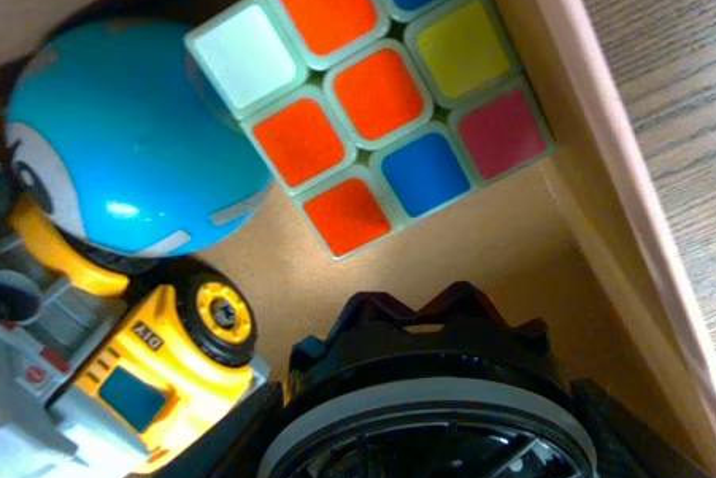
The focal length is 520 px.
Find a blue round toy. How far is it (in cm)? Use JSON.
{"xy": [140, 170], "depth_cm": 10.8}
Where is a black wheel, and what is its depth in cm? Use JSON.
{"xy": [215, 312], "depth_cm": 16.2}
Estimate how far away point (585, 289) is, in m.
0.184
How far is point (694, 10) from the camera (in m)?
0.152
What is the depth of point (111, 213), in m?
0.110
